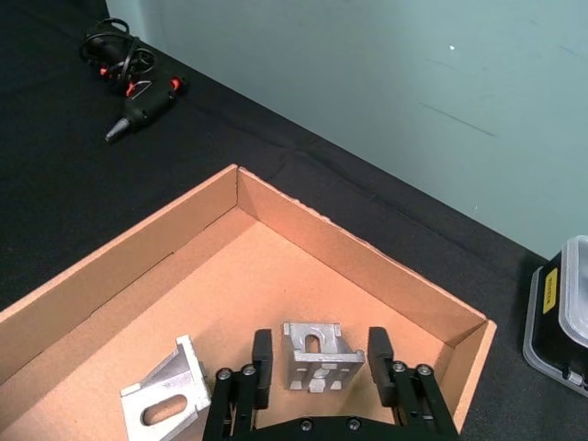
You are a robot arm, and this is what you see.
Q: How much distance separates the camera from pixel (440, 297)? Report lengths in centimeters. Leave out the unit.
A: 21.8
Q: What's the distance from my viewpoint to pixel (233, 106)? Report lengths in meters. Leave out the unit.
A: 0.391
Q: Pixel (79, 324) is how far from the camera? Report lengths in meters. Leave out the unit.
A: 0.209
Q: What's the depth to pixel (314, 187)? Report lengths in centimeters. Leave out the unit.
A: 32.1
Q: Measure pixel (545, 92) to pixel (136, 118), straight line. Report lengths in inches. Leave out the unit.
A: 19.2
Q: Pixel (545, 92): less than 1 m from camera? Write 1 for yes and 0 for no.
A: 1
